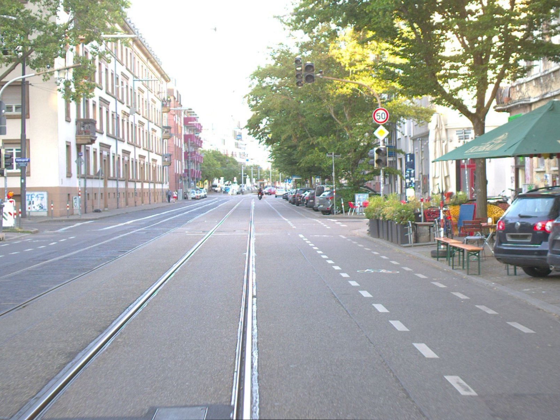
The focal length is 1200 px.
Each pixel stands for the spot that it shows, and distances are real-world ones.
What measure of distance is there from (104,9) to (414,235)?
102ft

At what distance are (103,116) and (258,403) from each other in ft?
238

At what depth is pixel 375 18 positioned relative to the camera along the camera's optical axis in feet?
105

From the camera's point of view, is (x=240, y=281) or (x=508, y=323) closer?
(x=508, y=323)

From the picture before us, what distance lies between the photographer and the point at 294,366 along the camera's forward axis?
10437 mm

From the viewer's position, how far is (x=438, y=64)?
105ft

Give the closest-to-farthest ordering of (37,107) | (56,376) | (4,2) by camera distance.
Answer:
(56,376) → (4,2) → (37,107)

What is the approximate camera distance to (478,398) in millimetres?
9090

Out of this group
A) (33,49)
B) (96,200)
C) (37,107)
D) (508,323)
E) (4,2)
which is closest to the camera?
(508,323)

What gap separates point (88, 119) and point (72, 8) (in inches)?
312

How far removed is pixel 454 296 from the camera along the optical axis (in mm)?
17411

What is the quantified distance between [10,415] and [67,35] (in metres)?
52.7

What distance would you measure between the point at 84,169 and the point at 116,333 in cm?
5942

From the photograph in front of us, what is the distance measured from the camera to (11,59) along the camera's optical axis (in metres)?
55.5

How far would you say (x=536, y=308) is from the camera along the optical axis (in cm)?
1582

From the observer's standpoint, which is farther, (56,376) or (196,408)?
(56,376)

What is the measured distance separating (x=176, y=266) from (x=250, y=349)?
12548 millimetres

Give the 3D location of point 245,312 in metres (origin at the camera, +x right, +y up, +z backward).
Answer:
(-0.43, -1.27, -14.89)

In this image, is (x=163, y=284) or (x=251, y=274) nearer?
(x=163, y=284)

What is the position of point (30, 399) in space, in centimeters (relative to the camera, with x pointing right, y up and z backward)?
(-184, -139, -883)

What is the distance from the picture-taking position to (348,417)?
26.6 ft

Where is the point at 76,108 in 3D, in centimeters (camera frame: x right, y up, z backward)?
(-1167, 578, -6869)

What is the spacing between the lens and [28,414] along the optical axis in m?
8.34
